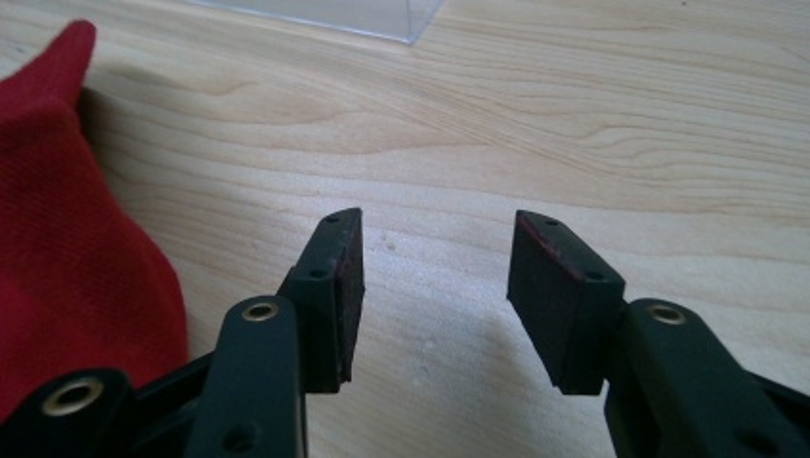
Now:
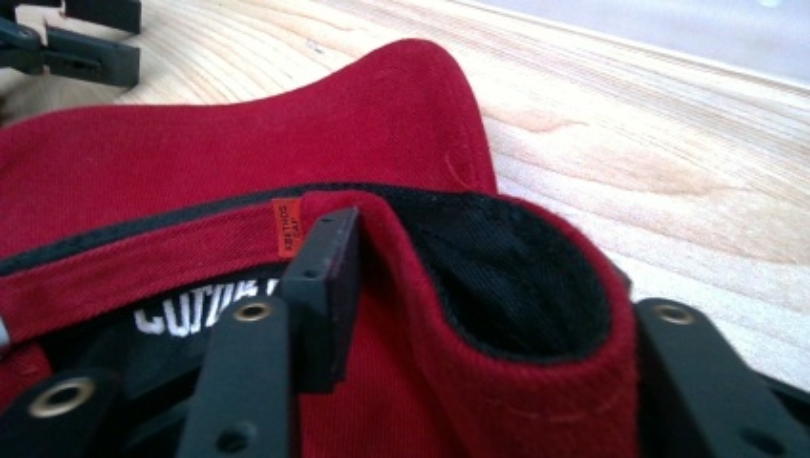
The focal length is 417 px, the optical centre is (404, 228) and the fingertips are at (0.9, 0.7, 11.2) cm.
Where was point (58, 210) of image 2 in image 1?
out of view
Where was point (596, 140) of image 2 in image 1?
[262, 93]
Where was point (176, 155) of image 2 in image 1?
out of view
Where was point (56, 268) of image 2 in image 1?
out of view
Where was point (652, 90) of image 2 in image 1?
[306, 52]
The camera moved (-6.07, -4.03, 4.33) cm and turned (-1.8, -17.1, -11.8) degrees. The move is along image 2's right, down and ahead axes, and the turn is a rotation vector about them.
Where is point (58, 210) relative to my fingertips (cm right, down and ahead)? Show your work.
Same point in image 1: out of view, so can't triangulate
Depth ≈ 15.0 cm
Right of the camera ≈ -12.6 cm
Down from the camera ≈ -0.6 cm
From the fingertips = (right, down, depth) − fingertips = (-12.6, -0.6, 15.0) − (0.9, 0.7, 11.2) = (-13.5, -1.3, 3.8) cm
Would the fingertips close on that exact spot? no
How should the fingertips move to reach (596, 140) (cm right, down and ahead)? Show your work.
Same point in image 1: (262, 93)
Lens distortion: small
Corrected for the turn = (262, 93) rotated by (1.8, 17.1, 11.8) degrees = (420, 72)
Disparity in x = 420 − 596 = -176 px
Pixels from centre = 420 − 404 = 16 px
Depth = (focal length × move right − pixels from centre × move ahead) / disparity = (417 × (-6.07) − 16 × 4.33) / (-176) = (-2531.19 − 69.28) / (-176) = -2600.47 / (-176) = 14.8 cm
Right of the camera = (x − centre x) × depth / focal length = (596 − 404) × 14.8 / 417 = 6.8 cm
Down from the camera = (y − centre y) × depth / focal length = (140 − 228) × 14.8 / 417 = -3.1 cm
From the fingertips = (right, down, depth) − fingertips = (6.8, -3.1, 14.8) − (0.9, 0.7, 11.2) = (5.9, -3.8, 3.6) cm
Would the fingertips close on that exact spot? no
